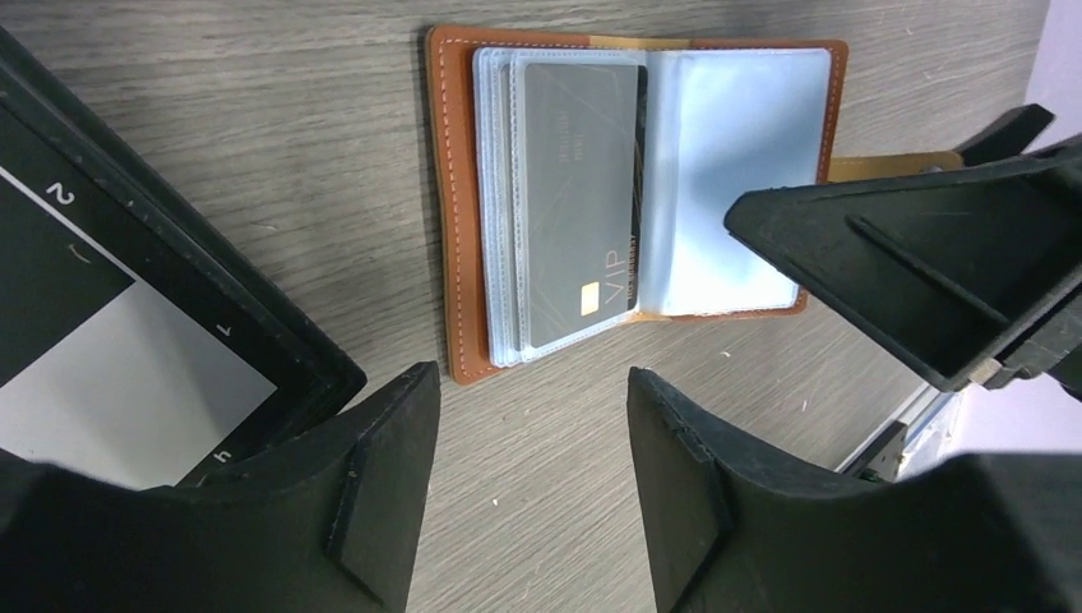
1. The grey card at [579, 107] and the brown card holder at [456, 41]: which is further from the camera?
the grey card
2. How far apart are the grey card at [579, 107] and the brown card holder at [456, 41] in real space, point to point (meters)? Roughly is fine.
0.04 m
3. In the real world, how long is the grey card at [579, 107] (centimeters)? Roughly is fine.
8 cm
